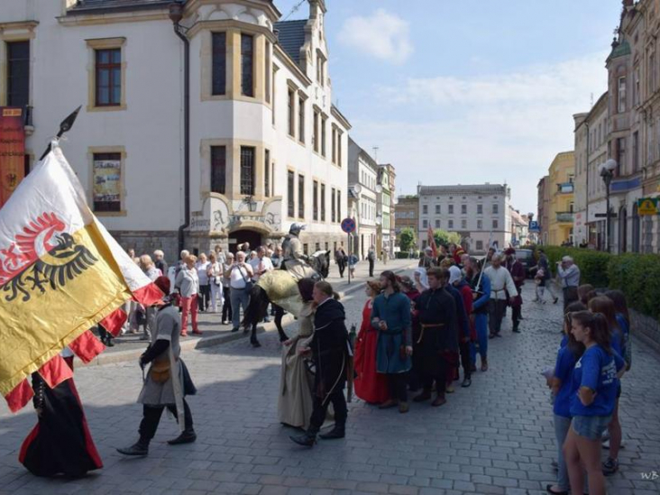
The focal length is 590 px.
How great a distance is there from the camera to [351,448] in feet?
20.0

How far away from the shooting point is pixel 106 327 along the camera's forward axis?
551 centimetres

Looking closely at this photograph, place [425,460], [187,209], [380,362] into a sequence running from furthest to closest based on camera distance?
[187,209]
[380,362]
[425,460]

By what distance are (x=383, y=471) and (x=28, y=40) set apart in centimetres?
2532

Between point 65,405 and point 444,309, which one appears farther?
point 444,309

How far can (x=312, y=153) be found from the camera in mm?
33025

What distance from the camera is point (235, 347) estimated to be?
11713mm

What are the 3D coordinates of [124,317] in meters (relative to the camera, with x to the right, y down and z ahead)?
(-2.29, 0.79, 6.61)

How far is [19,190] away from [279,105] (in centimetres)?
2223

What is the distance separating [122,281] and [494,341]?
30.1 feet

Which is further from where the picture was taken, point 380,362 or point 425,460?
point 380,362

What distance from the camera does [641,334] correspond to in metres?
12.5

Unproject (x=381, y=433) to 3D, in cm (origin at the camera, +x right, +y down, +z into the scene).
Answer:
(58, 206, 660)

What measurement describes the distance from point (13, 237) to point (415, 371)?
17.5 ft

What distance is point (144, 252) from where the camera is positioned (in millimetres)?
24037

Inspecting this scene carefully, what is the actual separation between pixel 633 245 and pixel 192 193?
2500 cm

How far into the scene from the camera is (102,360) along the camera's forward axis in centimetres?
991

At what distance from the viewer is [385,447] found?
20.1ft

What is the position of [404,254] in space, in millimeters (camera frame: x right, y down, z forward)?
(9083, 881, 72572)

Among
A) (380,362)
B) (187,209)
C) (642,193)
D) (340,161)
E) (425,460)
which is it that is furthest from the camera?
(340,161)

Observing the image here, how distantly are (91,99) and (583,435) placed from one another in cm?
2409

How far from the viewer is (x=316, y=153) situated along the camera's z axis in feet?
112

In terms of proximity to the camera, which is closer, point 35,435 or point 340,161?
point 35,435
